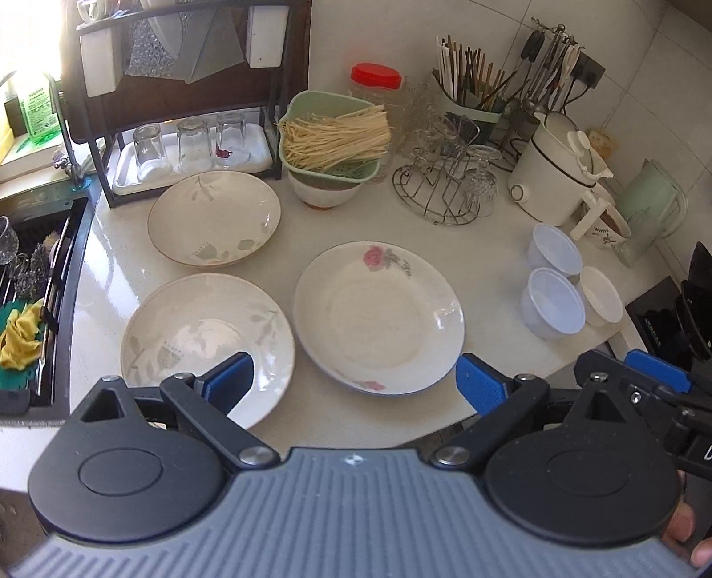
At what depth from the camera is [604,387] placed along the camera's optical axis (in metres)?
0.08

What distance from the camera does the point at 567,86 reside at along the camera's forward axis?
693 mm

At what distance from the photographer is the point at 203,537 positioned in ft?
0.11

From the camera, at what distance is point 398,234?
0.50 metres

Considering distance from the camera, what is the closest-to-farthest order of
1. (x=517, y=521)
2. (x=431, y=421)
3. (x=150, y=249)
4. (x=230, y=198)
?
(x=517, y=521) → (x=431, y=421) → (x=150, y=249) → (x=230, y=198)

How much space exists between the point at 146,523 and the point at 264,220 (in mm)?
432

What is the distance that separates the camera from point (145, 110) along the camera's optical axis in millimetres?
396

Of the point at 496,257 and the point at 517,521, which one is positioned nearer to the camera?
the point at 517,521

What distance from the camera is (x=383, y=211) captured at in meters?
0.53

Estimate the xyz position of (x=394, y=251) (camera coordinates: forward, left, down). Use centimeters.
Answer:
(43.4, -5.1, -3.5)

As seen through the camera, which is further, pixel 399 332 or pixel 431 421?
pixel 399 332

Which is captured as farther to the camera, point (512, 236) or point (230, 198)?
point (512, 236)

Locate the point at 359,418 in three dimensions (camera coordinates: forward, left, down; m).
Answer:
(0.326, -0.004, 0.146)

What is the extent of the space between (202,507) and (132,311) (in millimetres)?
382

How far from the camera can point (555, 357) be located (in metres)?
0.43

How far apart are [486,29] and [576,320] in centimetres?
61.3

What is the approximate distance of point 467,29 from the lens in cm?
52.1

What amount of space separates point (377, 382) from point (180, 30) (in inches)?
18.83

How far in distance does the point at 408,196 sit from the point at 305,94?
24.2 centimetres

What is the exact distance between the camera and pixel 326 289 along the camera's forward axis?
39.8 centimetres

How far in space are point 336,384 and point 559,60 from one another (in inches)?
29.78

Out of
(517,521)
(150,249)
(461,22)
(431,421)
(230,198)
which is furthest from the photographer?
(461,22)

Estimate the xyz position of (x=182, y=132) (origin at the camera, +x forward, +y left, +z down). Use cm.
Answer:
(43.9, 27.4, -23.1)
